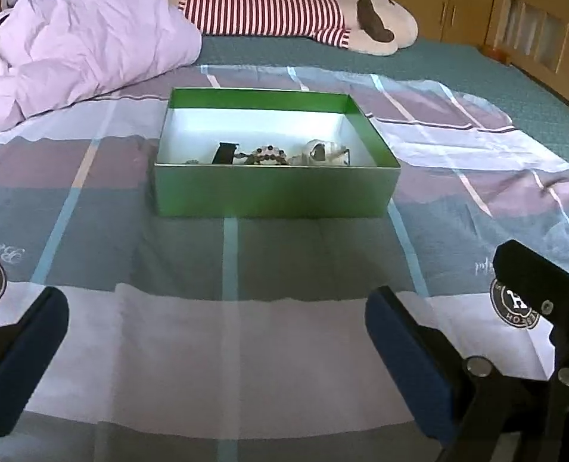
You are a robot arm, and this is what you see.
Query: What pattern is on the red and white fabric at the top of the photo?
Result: Stripes
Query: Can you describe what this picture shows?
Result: A green open-topped box with a few small items inside sits on a bed with a striped sheet, with dark gripper parts at the edges of the view.
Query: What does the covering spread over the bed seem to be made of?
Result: Woven cloth
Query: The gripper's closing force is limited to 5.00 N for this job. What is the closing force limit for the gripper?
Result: The gripper's closing force is limited to 5.00 N.
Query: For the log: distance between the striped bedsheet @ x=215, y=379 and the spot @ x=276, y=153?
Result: 336 millimeters
